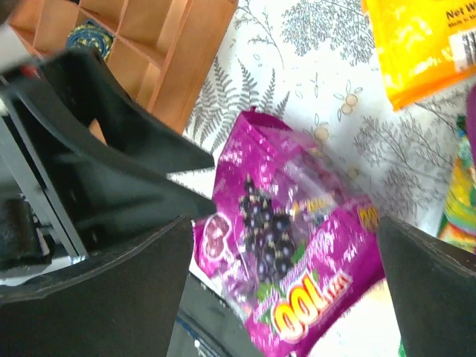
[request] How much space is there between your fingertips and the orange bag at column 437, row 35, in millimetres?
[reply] 129
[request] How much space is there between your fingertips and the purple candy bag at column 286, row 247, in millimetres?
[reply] 79
